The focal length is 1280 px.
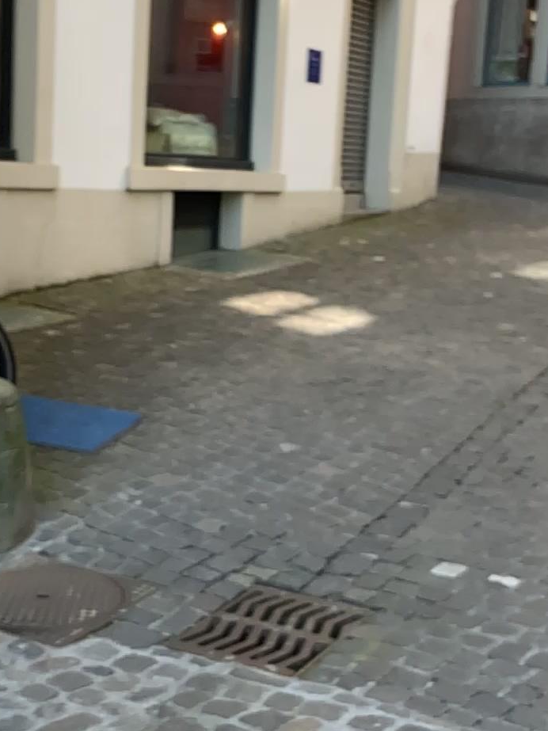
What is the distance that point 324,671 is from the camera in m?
3.29

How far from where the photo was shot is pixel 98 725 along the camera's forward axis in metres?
2.93

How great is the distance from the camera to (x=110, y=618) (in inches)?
142

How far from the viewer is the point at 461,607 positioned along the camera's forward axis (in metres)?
3.66

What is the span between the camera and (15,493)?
431 cm

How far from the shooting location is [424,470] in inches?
191

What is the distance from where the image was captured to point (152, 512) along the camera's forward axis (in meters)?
4.36

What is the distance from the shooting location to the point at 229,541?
13.6ft
